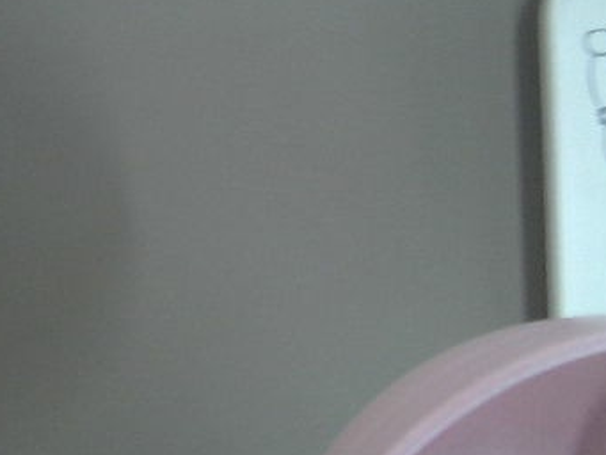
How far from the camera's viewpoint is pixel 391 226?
354mm

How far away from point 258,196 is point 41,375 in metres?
0.108

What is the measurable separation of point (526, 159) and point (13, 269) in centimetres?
22.8

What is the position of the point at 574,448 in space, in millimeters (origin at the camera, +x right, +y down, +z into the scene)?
(64, 53, 204)

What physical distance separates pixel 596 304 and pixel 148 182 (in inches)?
8.64

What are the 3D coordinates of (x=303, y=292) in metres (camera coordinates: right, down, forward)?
(0.000, 0.026, 0.337)

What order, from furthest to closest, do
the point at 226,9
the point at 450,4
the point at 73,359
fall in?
the point at 450,4, the point at 226,9, the point at 73,359

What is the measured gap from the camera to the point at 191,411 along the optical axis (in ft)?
1.040

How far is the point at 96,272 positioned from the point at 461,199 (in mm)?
161

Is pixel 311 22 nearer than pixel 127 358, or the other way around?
pixel 127 358

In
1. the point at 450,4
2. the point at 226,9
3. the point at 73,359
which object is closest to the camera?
the point at 73,359

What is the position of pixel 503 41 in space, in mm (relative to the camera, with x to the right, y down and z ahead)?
(87, -81, 376)

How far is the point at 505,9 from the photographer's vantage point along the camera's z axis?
0.376m

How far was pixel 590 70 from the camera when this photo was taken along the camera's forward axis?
1.298 ft

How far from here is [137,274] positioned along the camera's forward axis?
12.10 inches

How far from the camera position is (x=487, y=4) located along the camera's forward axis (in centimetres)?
37.2

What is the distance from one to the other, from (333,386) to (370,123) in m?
0.110

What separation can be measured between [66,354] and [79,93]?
96 millimetres

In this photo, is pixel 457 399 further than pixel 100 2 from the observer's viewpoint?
No

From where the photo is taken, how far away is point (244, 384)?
12.85 inches

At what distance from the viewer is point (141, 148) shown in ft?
1.008

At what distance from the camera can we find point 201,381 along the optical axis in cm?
31.9

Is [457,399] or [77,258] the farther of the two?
[77,258]
